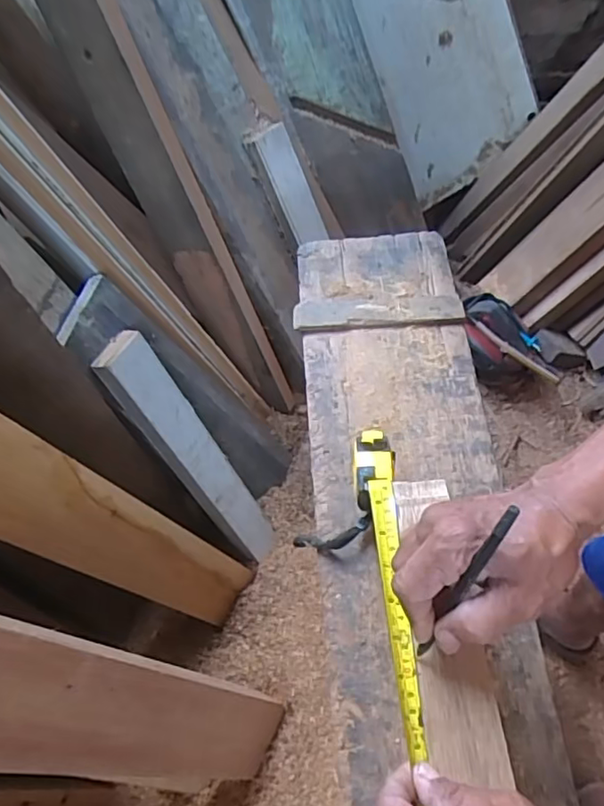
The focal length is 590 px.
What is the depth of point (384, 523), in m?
0.447
